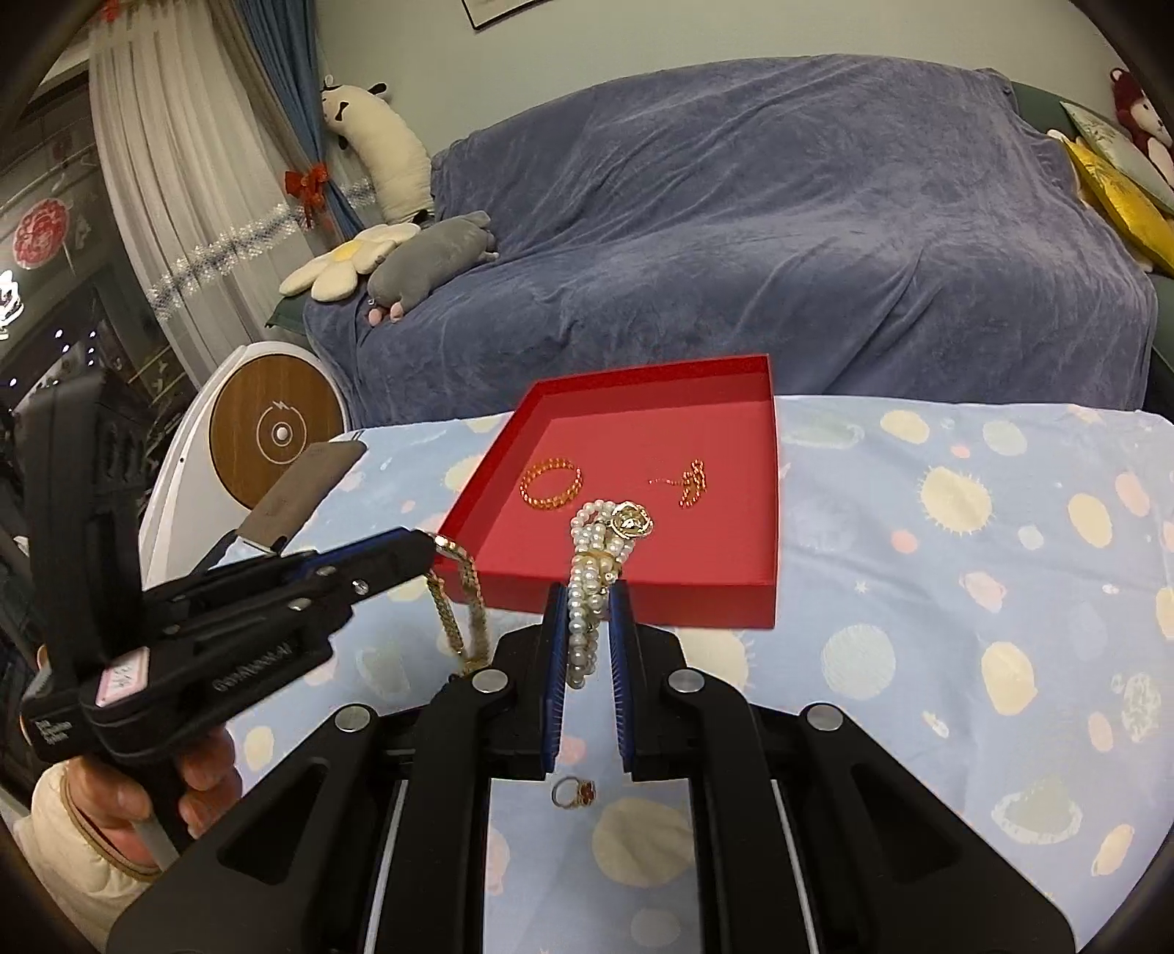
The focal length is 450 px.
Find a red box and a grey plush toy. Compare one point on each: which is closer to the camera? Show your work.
Red box: at (629, 428), depth ≈ 43.3 cm
Grey plush toy: at (446, 249), depth ≈ 115.3 cm
Depths: 43.3 < 115.3
Answer: red box
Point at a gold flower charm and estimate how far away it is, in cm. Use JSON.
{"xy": [629, 518], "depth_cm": 15.2}
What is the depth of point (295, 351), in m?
1.05
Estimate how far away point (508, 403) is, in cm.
104.6
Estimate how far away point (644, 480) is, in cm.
37.6
